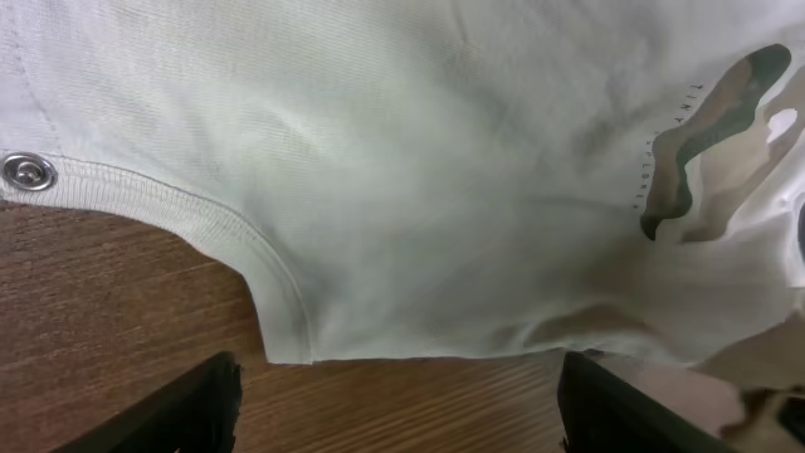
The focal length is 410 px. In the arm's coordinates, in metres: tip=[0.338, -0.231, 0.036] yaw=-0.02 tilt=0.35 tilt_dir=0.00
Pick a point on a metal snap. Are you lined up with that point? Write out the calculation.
Metal snap: at (29, 171)
Where the gripper would land: (353, 271)
Offset right in the image: about -0.075 m
Offset up in the image: about 0.043 m
Image right, in the arm's axes = (cos(yaw), sin(yaw)) = (cos(-0.02), sin(-0.02)) = (1.000, -0.020)
Image up, in the arm's axes = (-sin(yaw), cos(yaw)) = (0.020, 1.000)
Move = offset right * image right + offset up * image up = -0.075 * (1.000, -0.020) + 0.043 * (0.020, 1.000) = (-0.074, 0.044) m
Target = tip + move = (0.338, -0.231) + (-0.074, 0.044) = (0.264, -0.187) m
Length of the move = sqrt((-0.074)^2 + 0.044^2) = 0.086 m
Lined up (within 0.02 m)? 0.086 >= 0.02, so no
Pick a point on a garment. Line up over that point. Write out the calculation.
Garment: at (432, 159)
Where the gripper would land: (353, 271)
Offset right in the image: about 0.025 m
Offset up in the image: about 0.037 m
Image right, in the arm's axes = (cos(yaw), sin(yaw)) = (cos(-0.02), sin(-0.02)) = (1.000, -0.020)
Image up, in the arm's axes = (-sin(yaw), cos(yaw)) = (0.020, 1.000)
Move = offset right * image right + offset up * image up = 0.025 * (1.000, -0.020) + 0.037 * (0.020, 1.000) = (0.026, 0.036) m
Target = tip + move = (0.338, -0.231) + (0.026, 0.036) = (0.364, -0.195) m
Length of the move = sqrt(0.026^2 + 0.036^2) = 0.044 m
Lined up already (within 0.02 m)? 0.044 >= 0.02, so no
